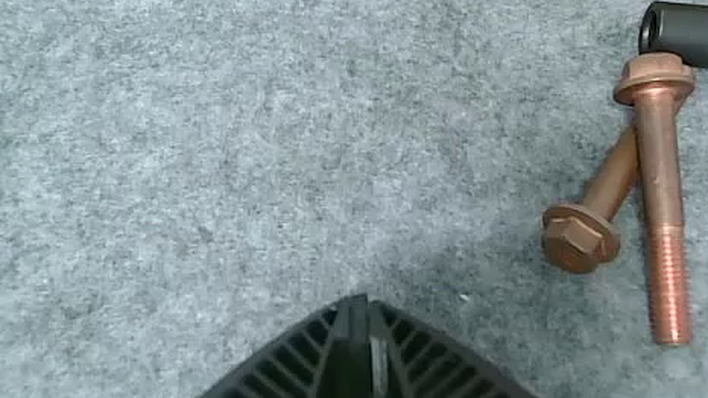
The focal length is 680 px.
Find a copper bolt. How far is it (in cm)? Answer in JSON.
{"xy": [654, 82], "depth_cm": 18.5}
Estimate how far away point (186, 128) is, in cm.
19.3
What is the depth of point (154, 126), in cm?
19.3
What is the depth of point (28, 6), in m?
0.208
